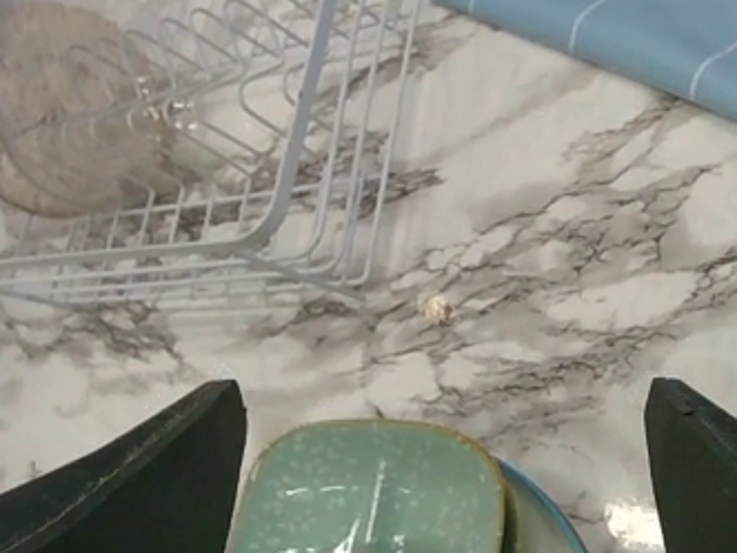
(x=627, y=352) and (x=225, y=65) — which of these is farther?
(x=225, y=65)

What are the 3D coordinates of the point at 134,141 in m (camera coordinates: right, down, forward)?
(-0.162, -0.095, 0.636)

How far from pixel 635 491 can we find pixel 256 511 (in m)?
0.171

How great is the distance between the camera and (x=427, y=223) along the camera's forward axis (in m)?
0.490

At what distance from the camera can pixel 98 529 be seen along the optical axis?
0.313ft

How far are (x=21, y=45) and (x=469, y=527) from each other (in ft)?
1.406

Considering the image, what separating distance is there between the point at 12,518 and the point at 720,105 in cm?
38.2

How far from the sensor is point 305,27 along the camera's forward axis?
62.1 cm

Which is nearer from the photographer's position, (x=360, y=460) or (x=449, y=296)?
(x=360, y=460)

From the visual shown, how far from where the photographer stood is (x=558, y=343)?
0.415m

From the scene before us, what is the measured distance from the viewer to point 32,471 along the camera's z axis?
0.606 m

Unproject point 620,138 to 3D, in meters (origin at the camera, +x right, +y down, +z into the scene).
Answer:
(0.130, -0.071, 0.437)

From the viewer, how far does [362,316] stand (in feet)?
1.613

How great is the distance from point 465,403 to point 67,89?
35.4cm

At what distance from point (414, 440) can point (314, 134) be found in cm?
26.1

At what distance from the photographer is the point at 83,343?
0.627 meters

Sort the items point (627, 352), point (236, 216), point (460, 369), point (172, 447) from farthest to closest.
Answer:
point (236, 216), point (460, 369), point (627, 352), point (172, 447)

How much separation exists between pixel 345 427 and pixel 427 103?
221 millimetres

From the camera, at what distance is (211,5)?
695 millimetres

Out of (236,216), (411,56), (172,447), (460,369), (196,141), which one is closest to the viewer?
(172,447)

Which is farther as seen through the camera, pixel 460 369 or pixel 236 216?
pixel 236 216

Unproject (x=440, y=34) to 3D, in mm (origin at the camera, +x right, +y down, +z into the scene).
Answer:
(45, -150, 540)

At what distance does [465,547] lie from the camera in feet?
1.124
